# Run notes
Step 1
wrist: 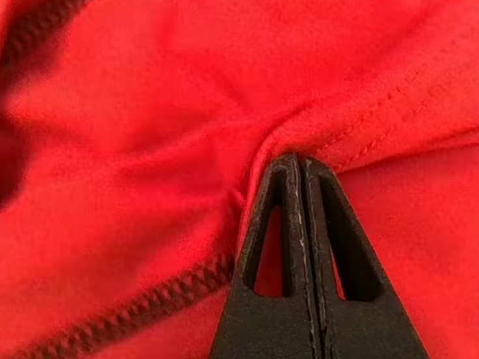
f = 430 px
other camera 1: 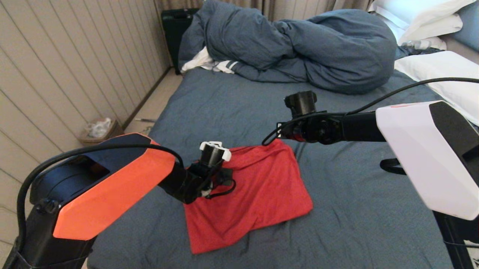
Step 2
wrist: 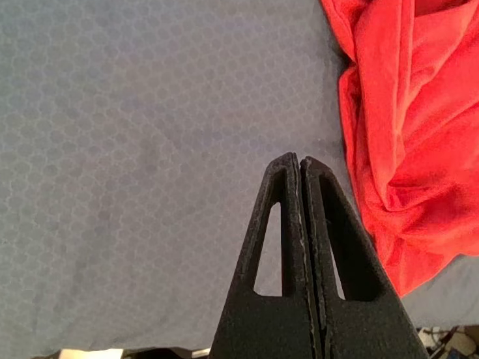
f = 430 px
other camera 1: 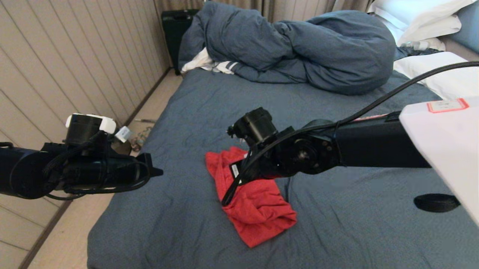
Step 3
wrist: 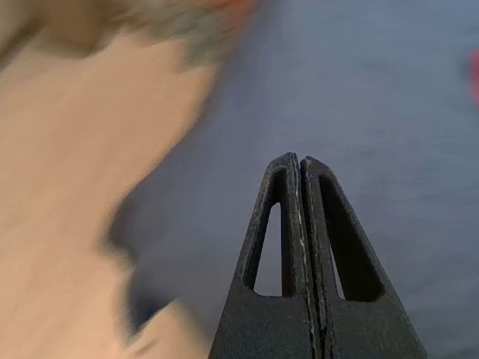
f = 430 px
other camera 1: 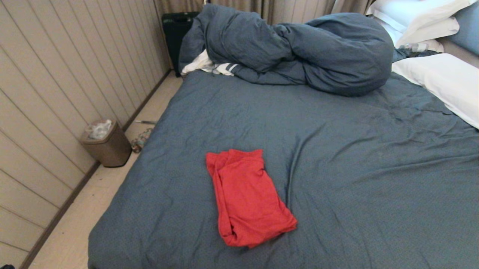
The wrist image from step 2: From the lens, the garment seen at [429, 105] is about 30 cm away.
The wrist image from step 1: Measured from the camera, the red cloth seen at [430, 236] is 13 cm away.
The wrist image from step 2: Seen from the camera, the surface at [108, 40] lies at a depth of 22 cm.
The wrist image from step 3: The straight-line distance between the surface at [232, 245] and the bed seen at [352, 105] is 19 cm.
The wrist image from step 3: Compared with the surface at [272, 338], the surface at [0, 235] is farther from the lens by 84 cm.
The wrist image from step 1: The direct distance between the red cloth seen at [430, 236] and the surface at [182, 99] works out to 9 cm.
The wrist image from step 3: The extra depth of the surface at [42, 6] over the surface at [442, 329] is 68 cm.
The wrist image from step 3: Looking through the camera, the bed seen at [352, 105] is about 43 cm away.
